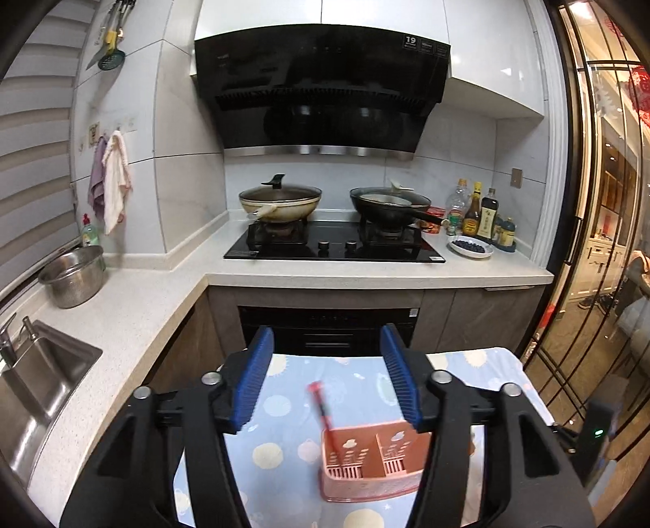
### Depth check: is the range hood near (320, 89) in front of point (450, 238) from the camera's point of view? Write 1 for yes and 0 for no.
1

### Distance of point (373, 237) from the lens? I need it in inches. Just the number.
37.8

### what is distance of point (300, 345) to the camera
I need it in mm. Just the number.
835

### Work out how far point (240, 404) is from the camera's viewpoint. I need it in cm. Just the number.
7.1

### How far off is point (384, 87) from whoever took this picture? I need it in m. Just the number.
0.689

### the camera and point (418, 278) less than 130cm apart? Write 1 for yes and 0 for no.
1

